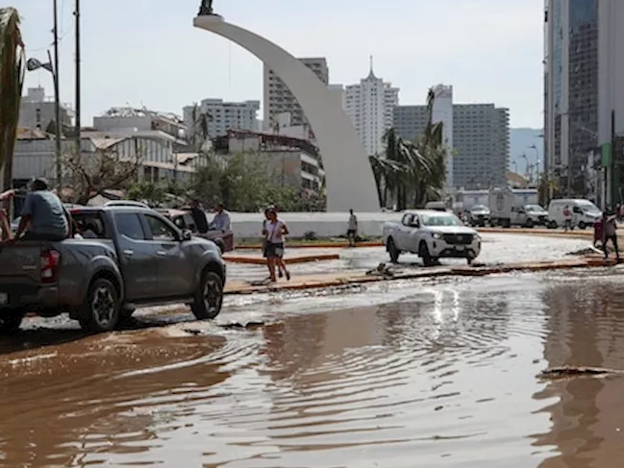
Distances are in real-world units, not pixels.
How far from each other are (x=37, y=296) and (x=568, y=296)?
1099 centimetres

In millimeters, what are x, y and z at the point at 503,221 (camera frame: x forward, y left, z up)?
(79360, -13011, 844)

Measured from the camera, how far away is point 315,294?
22.3 m

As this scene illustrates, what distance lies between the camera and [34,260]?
13526 mm

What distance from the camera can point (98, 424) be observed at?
8.35 metres

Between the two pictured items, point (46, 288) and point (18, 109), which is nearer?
point (46, 288)

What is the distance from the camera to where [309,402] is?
9.23 meters

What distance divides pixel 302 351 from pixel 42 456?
19.1 feet

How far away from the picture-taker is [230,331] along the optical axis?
597 inches

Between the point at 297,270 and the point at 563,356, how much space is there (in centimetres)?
1830

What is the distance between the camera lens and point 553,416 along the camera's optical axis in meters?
8.64

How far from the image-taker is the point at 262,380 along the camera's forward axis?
1056 cm

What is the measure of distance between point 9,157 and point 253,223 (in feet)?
75.6

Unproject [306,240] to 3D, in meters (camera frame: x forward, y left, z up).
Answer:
(49.06, 0.26, -0.29)

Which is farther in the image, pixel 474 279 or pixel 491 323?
pixel 474 279

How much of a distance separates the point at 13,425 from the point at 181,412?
1.29m

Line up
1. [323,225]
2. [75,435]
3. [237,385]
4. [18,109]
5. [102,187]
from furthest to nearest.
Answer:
1. [323,225]
2. [102,187]
3. [18,109]
4. [237,385]
5. [75,435]

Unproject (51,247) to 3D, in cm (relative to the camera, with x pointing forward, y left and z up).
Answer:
(1359, 315, -16)

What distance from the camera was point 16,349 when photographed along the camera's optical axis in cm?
1311

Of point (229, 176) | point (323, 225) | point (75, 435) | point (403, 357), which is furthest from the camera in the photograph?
point (229, 176)

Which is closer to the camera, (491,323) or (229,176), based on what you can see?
(491,323)

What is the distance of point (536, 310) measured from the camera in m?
18.0

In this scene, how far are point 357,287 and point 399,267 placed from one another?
23.4 ft
